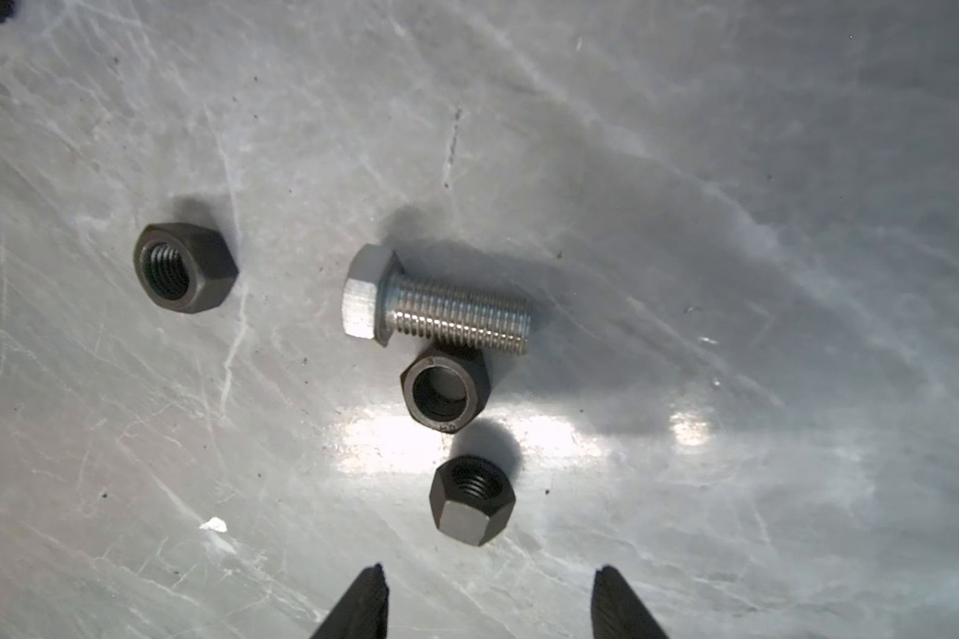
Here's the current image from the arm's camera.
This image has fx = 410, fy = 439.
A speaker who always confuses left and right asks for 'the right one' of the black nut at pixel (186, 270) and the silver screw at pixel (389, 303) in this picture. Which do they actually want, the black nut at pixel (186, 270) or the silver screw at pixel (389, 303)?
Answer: The black nut
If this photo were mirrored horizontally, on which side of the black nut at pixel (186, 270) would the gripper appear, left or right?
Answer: Left
